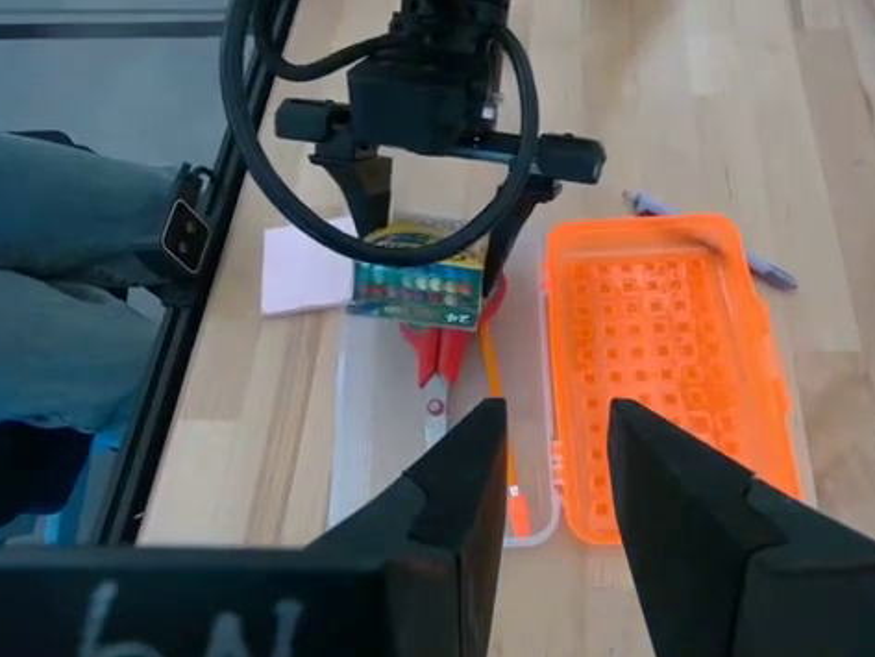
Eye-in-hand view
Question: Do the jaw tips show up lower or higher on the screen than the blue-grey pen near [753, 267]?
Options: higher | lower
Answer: lower

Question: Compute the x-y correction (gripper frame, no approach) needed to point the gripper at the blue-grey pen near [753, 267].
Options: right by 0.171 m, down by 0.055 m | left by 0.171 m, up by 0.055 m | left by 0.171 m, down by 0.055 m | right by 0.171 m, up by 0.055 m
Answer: right by 0.171 m, down by 0.055 m

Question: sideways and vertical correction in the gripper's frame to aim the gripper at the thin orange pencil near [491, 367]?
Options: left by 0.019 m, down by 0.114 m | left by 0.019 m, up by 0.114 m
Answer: left by 0.019 m, down by 0.114 m

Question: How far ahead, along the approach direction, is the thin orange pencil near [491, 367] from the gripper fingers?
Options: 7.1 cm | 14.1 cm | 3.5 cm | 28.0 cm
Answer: 28.0 cm

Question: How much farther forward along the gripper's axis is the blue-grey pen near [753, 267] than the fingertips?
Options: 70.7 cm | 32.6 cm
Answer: 32.6 cm

